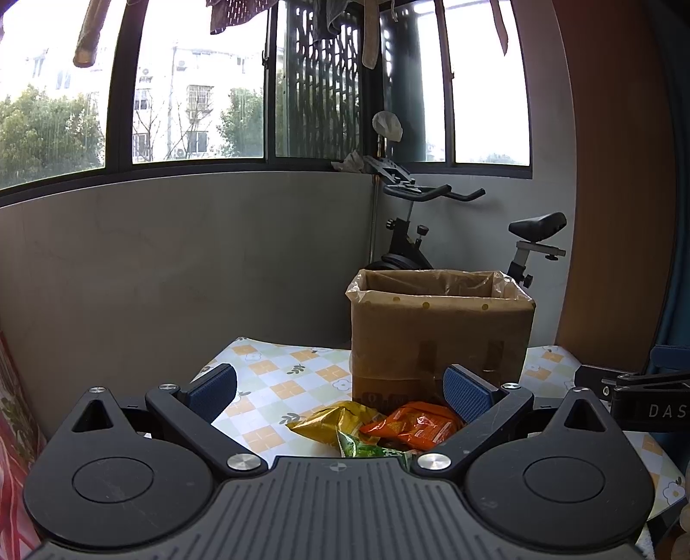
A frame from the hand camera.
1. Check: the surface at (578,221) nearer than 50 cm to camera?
nope
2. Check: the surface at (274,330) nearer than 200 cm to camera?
yep
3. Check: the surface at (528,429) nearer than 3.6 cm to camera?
nope
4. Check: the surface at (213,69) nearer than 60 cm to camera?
nope
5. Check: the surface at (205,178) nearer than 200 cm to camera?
yep
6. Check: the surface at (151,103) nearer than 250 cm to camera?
yep
